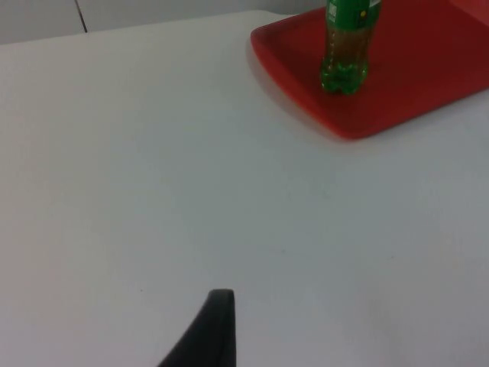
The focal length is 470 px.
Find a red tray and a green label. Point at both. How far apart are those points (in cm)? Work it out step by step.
Red tray: at (430, 47), depth ≈ 67.1 cm
Green label: at (345, 14), depth ≈ 52.0 cm
Difference in the image plane ≈ 15.2 cm
Depth difference = 67.1 - 52.0 = 15.1 cm
Total distance = √(difference in the image plane² + depth difference²) = √(15.2² + 15.1²) = 21.4 cm
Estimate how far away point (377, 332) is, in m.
0.411
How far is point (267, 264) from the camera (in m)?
0.456
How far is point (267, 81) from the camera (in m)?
0.639
